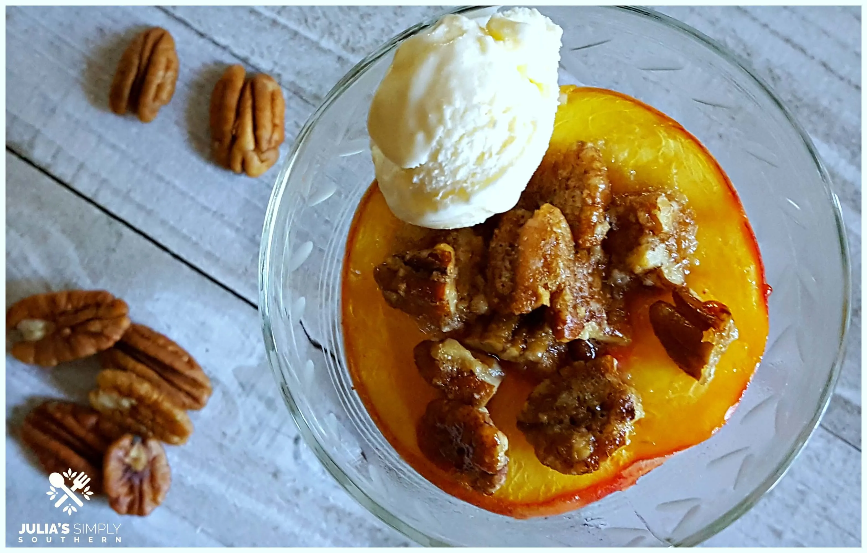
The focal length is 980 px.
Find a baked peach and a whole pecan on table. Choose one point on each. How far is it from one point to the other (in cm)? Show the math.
Baked peach: pixel (641, 360), depth ≈ 18.4 cm
Whole pecan on table: pixel (65, 325), depth ≈ 22.8 cm
Gap in the image plane ≈ 12.5 cm
Depth gap = 22.8 - 18.4 = 4.4 cm
Distance = √(gap in the image plane² + depth gap²) = √(12.5² + 4.4²) = 13.3 cm
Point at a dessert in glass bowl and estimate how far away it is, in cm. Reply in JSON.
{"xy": [659, 388], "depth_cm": 18.4}
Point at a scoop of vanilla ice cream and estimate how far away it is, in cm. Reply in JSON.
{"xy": [465, 117], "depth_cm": 16.4}
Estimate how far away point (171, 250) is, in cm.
23.3
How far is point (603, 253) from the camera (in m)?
0.18
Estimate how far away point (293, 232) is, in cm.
20.6
